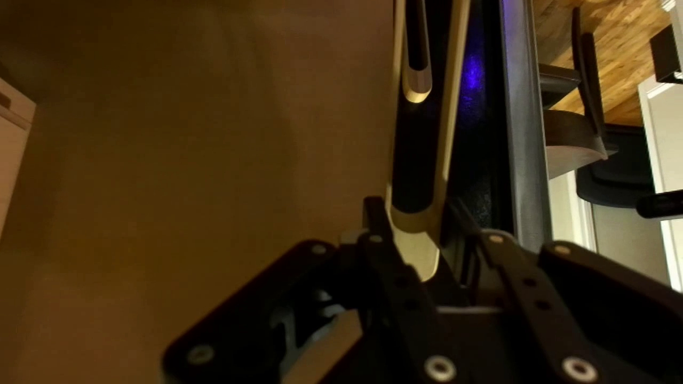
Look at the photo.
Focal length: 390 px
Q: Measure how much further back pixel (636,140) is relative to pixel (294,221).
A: Looks like 2.868 m.
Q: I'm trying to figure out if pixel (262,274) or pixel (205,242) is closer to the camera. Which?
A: I'd say pixel (262,274).
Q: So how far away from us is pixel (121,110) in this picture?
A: Close to 0.341 m.
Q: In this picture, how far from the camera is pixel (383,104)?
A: Roughly 0.367 m.
